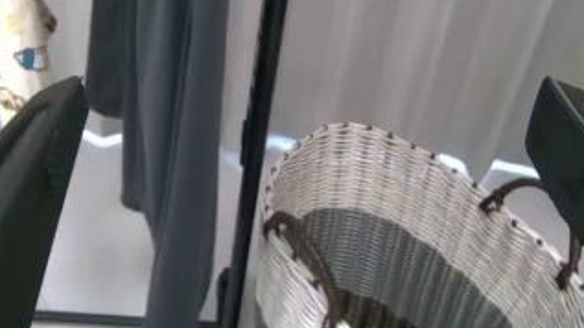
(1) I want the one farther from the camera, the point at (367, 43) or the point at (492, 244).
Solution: The point at (367, 43)
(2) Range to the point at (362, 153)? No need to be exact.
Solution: 0.92 metres
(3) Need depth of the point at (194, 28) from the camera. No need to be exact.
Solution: 0.43 metres
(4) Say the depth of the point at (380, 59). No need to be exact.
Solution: 1.41 metres
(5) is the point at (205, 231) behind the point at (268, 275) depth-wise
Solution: No
